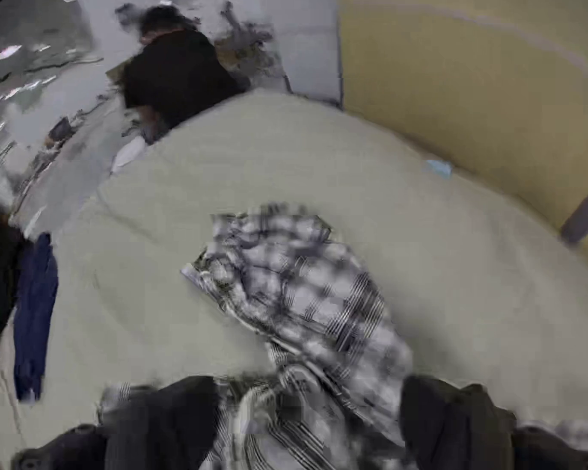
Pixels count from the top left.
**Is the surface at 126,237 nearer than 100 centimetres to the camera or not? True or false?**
true

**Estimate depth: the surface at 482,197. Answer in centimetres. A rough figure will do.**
29 centimetres.

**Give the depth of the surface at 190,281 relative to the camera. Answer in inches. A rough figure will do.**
Approximately 12 inches.

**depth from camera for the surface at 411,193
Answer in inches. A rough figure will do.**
About 13 inches from the camera.

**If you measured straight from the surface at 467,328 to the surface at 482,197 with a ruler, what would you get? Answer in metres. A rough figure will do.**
About 0.22 metres, straight-line.

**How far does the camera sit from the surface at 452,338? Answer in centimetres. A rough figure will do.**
That's 19 centimetres.

